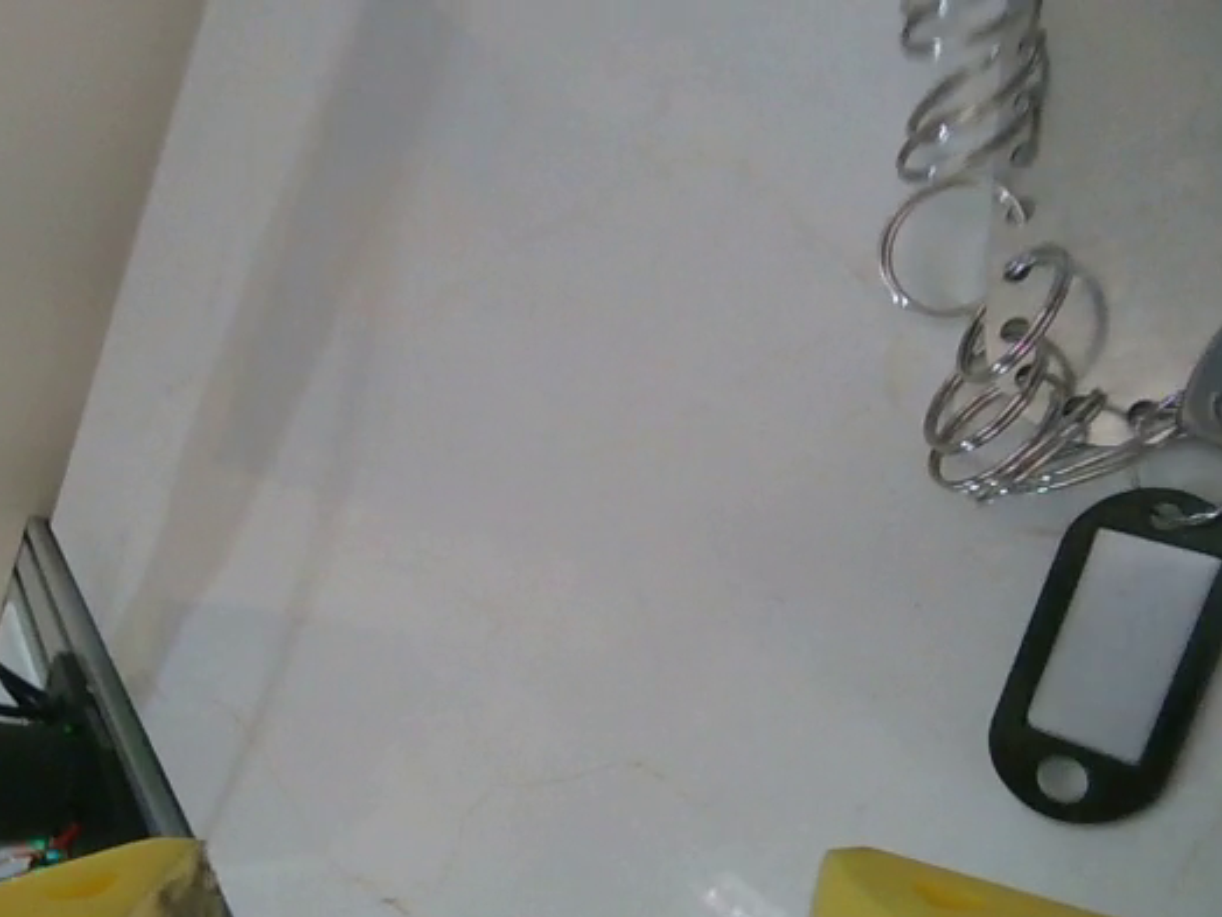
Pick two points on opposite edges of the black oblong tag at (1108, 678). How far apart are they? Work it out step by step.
Real span ≈ 4.9 cm
Edge pixels: (1053, 818), (1183, 493)
Apparent span = √((1183 - 1053)² + (818 - 493)²) = 350 px
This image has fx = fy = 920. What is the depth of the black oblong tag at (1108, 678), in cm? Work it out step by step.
Depth = focal length × real span / apparent span = 920 × 4.9 / 350 = 12.9 cm
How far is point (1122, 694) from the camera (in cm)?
12.9
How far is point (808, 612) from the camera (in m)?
0.171
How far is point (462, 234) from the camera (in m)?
0.291
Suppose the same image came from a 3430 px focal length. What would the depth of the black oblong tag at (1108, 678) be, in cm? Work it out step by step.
Depth = focal length × real span / apparent span = 3430 × 4.9 / 350 = 48.0 cm
